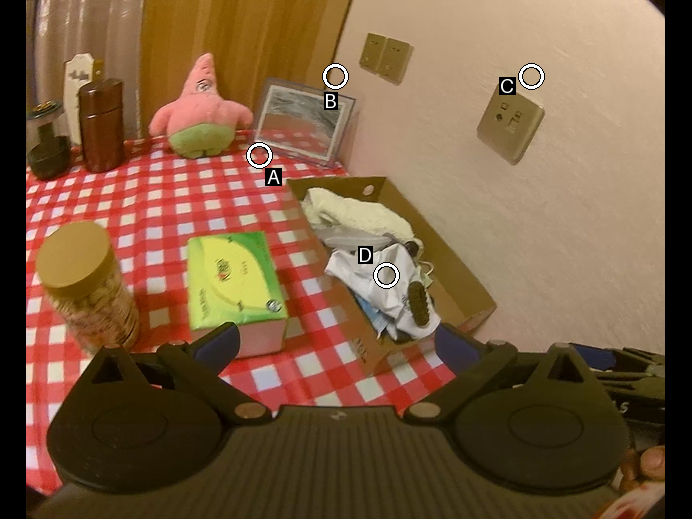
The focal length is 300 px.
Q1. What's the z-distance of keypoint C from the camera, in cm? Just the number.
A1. 27.6

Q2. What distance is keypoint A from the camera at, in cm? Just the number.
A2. 65.6

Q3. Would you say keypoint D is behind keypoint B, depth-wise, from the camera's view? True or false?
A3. False.

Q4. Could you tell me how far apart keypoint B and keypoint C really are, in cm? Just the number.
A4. 55.4

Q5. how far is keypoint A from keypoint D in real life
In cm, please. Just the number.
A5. 45.7

